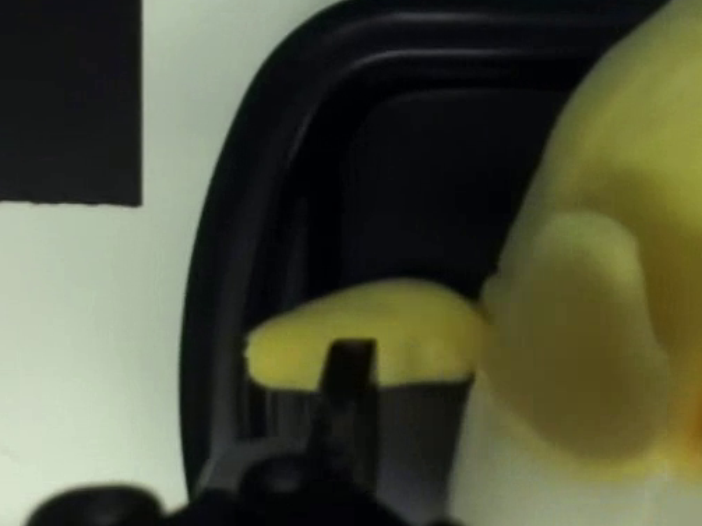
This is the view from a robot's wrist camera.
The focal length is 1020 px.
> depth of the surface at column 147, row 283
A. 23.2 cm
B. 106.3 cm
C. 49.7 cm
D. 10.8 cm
A
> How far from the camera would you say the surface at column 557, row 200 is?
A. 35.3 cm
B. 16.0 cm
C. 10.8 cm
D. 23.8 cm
B
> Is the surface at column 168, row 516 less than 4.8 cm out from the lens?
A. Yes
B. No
B
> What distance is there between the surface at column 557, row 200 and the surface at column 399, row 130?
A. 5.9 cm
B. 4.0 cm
A
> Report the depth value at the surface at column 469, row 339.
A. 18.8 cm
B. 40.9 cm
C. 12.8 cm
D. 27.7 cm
A
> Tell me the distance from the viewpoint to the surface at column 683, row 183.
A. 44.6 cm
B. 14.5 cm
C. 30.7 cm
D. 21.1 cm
B
